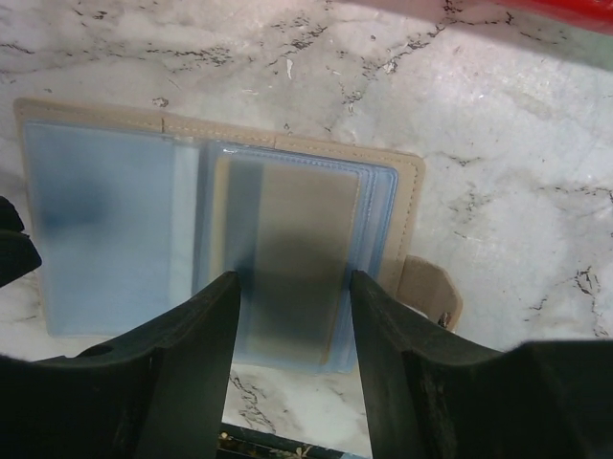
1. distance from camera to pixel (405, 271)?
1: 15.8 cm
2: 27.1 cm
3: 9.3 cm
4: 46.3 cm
1: 15.8 cm
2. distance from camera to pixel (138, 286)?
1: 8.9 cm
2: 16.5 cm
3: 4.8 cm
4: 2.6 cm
2: 16.5 cm
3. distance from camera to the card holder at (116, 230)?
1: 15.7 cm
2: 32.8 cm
1: 15.7 cm
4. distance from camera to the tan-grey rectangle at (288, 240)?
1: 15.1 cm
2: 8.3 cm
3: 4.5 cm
1: 15.1 cm
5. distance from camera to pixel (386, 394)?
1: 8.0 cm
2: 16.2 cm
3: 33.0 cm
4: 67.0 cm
1: 8.0 cm
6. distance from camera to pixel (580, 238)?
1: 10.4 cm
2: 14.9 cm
2: 14.9 cm
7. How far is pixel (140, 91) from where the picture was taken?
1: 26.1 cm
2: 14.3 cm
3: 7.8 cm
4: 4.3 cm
2: 14.3 cm
